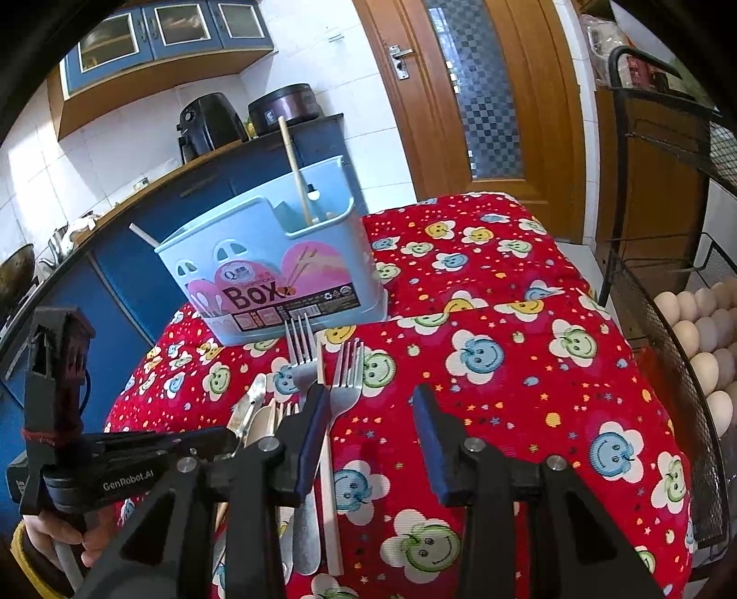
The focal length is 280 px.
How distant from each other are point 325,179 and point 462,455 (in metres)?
0.221

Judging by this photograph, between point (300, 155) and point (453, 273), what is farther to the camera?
point (300, 155)

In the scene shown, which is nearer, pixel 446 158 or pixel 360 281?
pixel 360 281

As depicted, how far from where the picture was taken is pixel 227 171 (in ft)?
2.272

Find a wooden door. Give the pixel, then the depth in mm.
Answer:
(484,92), 829 mm

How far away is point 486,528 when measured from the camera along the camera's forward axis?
0.047m

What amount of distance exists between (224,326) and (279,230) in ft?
0.431

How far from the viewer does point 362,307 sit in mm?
235

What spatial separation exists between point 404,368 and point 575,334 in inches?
5.03

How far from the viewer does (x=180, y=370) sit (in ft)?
0.896

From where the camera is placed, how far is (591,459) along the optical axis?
0.321 feet

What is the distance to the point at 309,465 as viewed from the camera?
3.04 inches

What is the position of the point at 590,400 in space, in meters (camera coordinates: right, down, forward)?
(0.129, 0.047, 0.123)

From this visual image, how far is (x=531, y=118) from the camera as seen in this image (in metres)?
0.818

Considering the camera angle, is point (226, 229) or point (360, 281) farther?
point (360, 281)

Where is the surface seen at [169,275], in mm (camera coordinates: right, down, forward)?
(-511, -113, 584)

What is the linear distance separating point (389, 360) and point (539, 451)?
11.6 cm

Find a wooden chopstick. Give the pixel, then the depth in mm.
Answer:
(296, 175), 211 mm

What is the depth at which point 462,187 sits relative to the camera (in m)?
1.183
